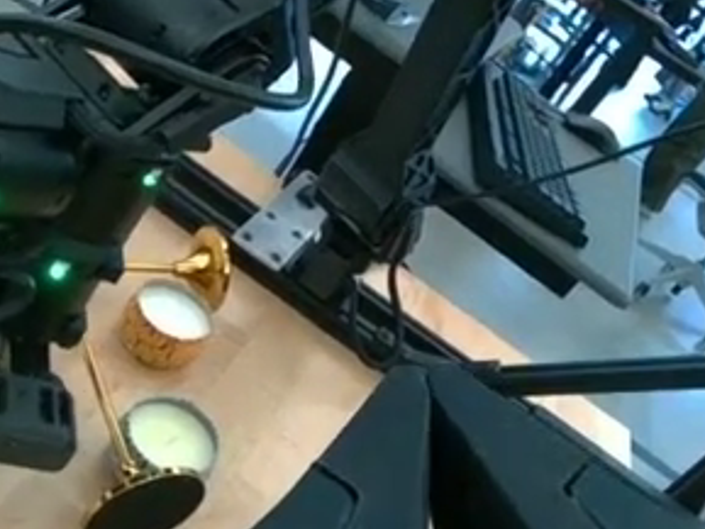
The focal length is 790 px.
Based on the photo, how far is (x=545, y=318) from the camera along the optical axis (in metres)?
3.033

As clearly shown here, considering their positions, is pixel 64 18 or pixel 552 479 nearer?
pixel 552 479

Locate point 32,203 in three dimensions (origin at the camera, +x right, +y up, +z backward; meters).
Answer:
(-0.125, 0.024, -0.306)

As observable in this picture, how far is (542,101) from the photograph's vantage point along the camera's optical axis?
131.5cm

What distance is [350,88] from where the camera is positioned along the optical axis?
96.4 centimetres

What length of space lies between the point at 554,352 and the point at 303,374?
7.859ft

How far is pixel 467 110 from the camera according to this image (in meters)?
1.093

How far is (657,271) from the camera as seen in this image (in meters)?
3.943

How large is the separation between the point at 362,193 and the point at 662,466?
7.805ft

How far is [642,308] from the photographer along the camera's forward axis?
11.905ft

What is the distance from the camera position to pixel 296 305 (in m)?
0.686

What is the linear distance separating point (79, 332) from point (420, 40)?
31.2cm

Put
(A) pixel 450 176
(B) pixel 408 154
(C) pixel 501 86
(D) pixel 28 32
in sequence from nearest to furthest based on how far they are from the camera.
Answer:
(D) pixel 28 32 → (B) pixel 408 154 → (A) pixel 450 176 → (C) pixel 501 86

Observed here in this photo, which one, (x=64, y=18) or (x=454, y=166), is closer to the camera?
(x=64, y=18)

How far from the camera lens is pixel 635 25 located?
3.235m

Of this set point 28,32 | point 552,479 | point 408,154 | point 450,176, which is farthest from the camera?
point 450,176

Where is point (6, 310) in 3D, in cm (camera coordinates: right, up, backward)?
(-15.8, -2.1, -35.6)

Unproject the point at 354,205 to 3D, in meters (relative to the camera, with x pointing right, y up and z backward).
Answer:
(0.002, 0.049, -0.659)

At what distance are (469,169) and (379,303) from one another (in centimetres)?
30.1

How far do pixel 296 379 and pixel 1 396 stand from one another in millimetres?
301

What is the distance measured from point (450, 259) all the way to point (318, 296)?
7.539 feet

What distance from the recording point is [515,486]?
0.071 m

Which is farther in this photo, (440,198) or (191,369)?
(440,198)
